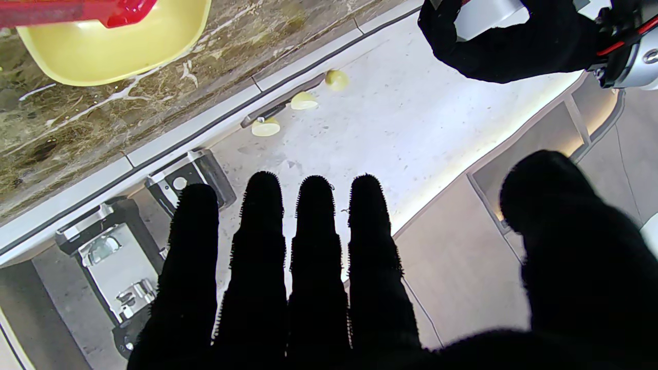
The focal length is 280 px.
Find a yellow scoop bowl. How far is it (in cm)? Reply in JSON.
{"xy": [88, 54], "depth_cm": 16.2}
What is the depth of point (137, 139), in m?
0.40
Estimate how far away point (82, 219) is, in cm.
40.8
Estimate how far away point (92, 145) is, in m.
0.32
